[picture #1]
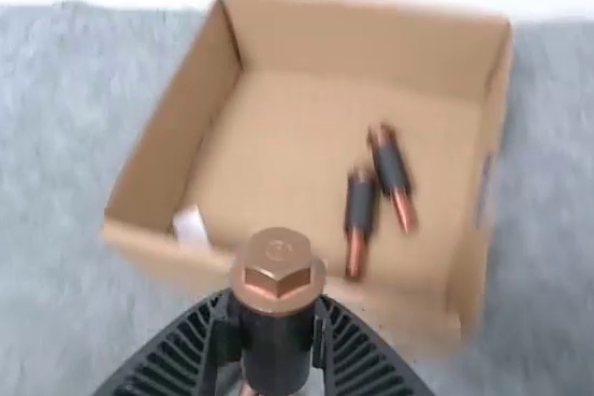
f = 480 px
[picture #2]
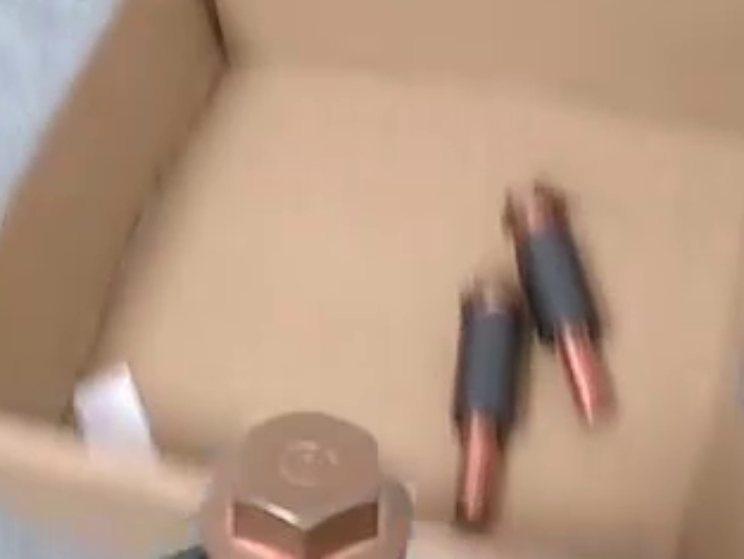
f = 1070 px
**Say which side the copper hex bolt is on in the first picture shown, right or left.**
Right

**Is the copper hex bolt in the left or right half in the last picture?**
Right

